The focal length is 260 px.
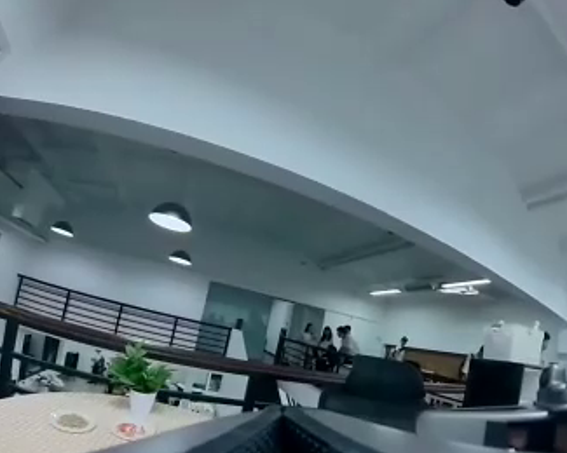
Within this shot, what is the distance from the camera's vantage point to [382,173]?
2.00m

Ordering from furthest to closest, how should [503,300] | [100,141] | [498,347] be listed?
[503,300] → [100,141] → [498,347]

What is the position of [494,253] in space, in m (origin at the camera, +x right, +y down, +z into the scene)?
(2.242, 0.199, 2.380)

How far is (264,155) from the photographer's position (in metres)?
1.62

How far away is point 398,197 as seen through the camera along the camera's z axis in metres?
1.98

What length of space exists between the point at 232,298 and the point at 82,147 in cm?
468.3

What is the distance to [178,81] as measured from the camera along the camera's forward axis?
1.62m

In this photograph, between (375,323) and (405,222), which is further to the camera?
(375,323)

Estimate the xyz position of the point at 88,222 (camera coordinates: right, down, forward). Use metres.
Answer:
(-4.662, -0.271, 5.502)

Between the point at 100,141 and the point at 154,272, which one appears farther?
the point at 154,272

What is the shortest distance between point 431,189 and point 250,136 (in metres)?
1.63

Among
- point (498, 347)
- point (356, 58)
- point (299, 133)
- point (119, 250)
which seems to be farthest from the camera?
point (119, 250)

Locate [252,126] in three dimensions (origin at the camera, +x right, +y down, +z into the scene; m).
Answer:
(-0.197, -0.648, 1.680)

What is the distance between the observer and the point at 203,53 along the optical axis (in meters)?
1.78

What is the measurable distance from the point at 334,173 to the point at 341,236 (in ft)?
12.57

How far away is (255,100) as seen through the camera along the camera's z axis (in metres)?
1.78

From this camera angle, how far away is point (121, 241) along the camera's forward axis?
5644 millimetres

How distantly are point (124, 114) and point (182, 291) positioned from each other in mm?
5357

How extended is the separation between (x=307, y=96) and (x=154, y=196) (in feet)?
13.77

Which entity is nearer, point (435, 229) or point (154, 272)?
point (435, 229)

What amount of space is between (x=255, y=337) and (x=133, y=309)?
10.270 feet

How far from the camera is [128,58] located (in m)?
1.55

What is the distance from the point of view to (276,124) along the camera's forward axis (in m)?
1.76
